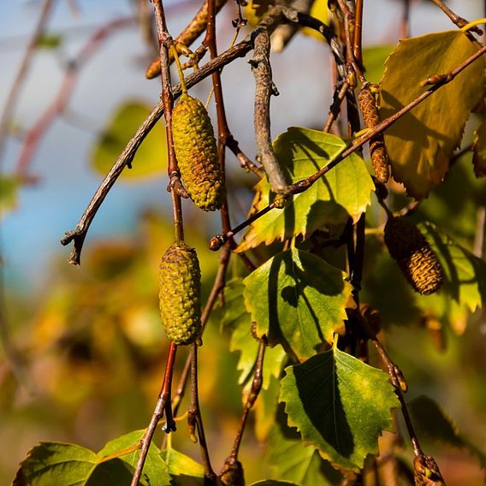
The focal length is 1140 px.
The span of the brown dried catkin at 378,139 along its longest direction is 25mm.
